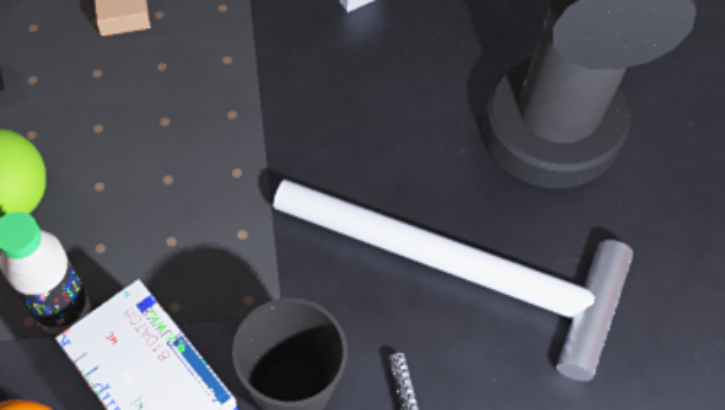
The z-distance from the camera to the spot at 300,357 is 73.1 cm.
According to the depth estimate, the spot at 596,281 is 75.7 cm from the camera.
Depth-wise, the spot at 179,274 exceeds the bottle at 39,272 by 11.7 cm.
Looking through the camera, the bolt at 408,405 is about 71.0 cm away.
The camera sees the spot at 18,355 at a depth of 72.8 cm.
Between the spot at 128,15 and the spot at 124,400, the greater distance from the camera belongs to the spot at 128,15.
